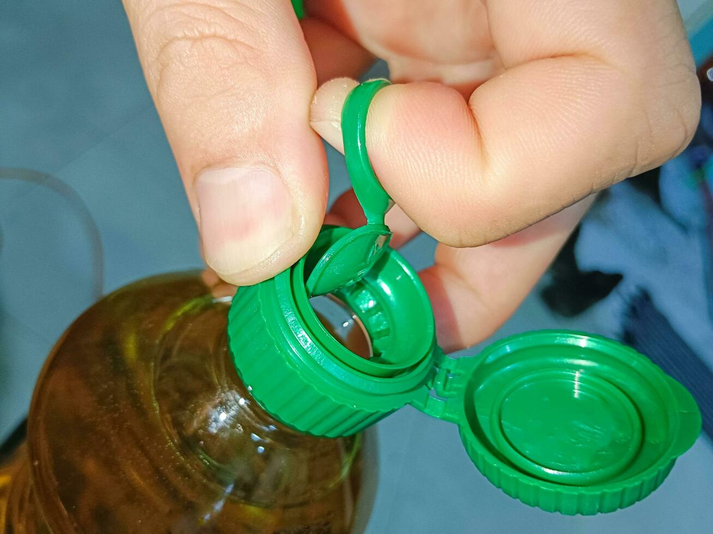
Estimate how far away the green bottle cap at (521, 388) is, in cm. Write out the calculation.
Edge pixels: (349, 92), (694, 445)
Physical span ≈ 7.0 cm
Span in pixels = √((694 - 349)² + (445 - 92)²) = 494 px
Focal length ≈ 720 px
Depth = focal length × physical span / span in pixels = 720 × 7.0 / 494 = 10.2 cm
